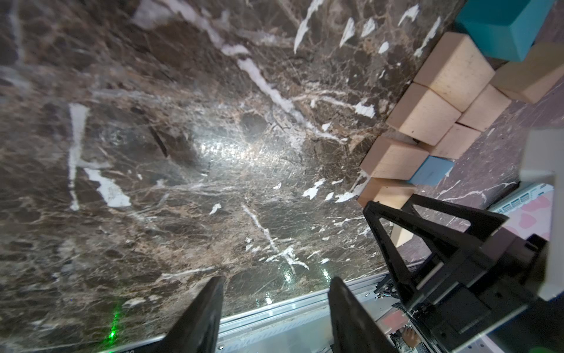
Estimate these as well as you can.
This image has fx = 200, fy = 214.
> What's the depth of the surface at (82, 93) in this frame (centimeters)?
Approximately 7.7 centimeters
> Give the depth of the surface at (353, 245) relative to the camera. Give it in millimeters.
Approximately 275 millimeters
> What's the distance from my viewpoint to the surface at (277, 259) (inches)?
Approximately 8.4 inches
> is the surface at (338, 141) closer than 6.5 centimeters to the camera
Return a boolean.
False
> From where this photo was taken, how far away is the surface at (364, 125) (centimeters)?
Approximately 14.6 centimeters
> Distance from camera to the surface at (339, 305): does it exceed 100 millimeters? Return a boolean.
False
